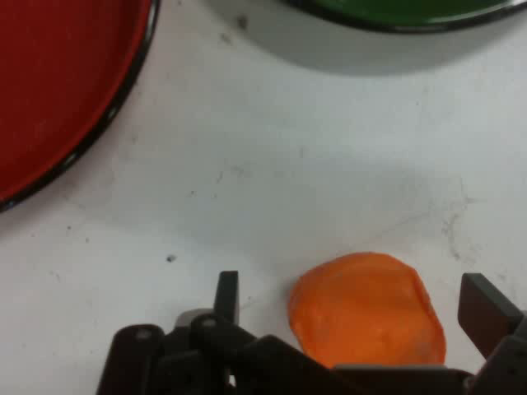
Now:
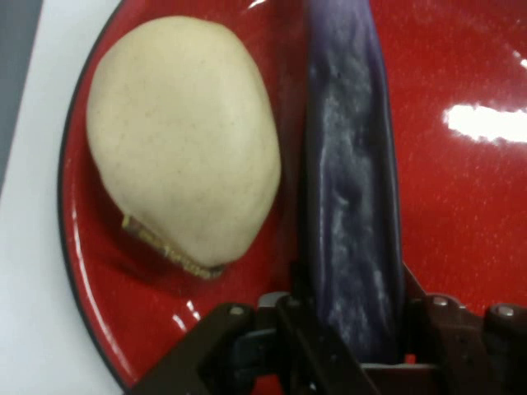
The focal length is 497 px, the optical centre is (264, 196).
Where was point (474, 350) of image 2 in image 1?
on the gripper
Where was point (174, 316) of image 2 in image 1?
out of view
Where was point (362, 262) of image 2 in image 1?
out of view
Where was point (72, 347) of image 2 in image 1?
out of view
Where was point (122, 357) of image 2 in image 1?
out of view
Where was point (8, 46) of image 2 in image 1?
out of view
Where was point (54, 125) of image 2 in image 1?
out of view
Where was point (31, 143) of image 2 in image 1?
out of view
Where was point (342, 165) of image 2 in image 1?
out of view
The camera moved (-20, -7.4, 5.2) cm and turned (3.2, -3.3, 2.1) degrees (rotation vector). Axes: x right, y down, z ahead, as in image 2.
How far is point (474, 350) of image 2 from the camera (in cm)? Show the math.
Same point in image 1: it moves with the camera, so can't triangulate
Estimated depth ~ 10.8 cm
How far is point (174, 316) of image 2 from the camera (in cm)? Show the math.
Same point in image 1: out of view, so can't triangulate
Estimated depth ~ 20.8 cm
